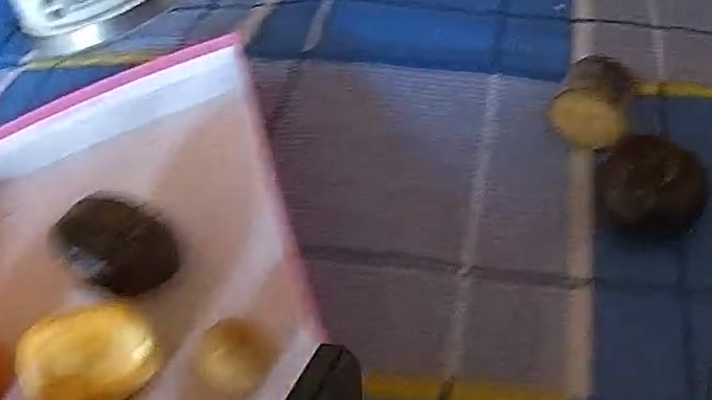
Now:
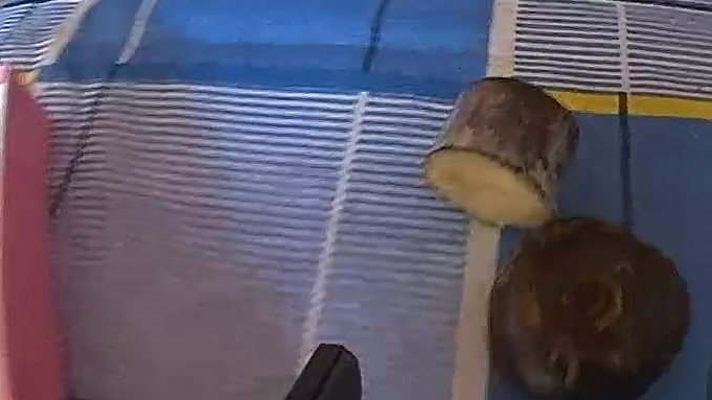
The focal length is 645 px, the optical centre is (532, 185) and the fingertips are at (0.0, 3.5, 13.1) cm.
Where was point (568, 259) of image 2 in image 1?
[642, 150]
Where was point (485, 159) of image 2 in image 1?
[590, 97]
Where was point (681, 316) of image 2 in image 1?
[705, 193]
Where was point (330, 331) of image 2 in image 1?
[490, 203]
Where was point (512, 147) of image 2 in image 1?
[606, 91]
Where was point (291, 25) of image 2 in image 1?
[436, 33]
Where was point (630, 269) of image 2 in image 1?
[679, 158]
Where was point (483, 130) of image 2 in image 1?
[588, 80]
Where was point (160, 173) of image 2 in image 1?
[353, 117]
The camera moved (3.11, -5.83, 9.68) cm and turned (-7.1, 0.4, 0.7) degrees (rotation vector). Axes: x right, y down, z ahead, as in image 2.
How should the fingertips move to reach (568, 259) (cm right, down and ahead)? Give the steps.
Match in image 1: (642, 150)
Lens distortion: small
Without the rotation = (642, 150) rotated by (7.1, -0.4, -0.7) degrees = (638, 68)
Shift in y = 68 - 259 = -191 px
Pixels from centre = 68 - 185 = -117 px
Depth = (focal length · move down - pixels from centre · move ahead) / shift = (645 · (-5.83) - (-117) · 9.68) / (-191) = (-3760.35 - (-1132.56)) / (-191) = -2627.79 / (-191) = 13.8 cm
Right of the camera = (x - centre x) · depth / focal length = (568 - 532) · 13.8 / 645 = 0.8 cm
Down from the camera = (y - centre y) · depth / focal length = (259 - 185) · 13.8 / 645 = 1.6 cm
Offset = (right, down, depth) - fingertips = (0.8, 1.6, 13.8) - (0.0, 3.5, 13.1) = (0.8, -1.9, 0.7) cm
Between the fingers? maybe
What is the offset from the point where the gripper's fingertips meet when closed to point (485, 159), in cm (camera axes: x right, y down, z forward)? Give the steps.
Match in image 1: (590, 97)
Lens distortion: small
Without the rotation = (590, 97) rotated by (7.1, -0.4, -0.7) degrees = (585, 13)
Shift in y = 13 - 159 = -146 px
Pixels from centre = 13 - 185 = -172 px
Depth = (focal length · move down - pixels from centre · move ahead) / shift = (645 · (-5.83) - (-172) · 9.68) / (-146) = (-3760.35 - (-1664.96)) / (-146) = -2095.39 / (-146) = 14.4 cm
Right of the camera = (x - centre x) · depth / focal length = (485 - 532) · 14.4 / 645 = -1.0 cm
Down from the camera = (y - centre y) · depth / focal length = (159 - 185) · 14.4 / 645 = -0.6 cm
Offset = (right, down, depth) - fingertips = (-1.0, -0.6, 14.4) - (0.0, 3.5, 13.1) = (-1.0, -4.1, 1.3) cm
Between the fingers? no
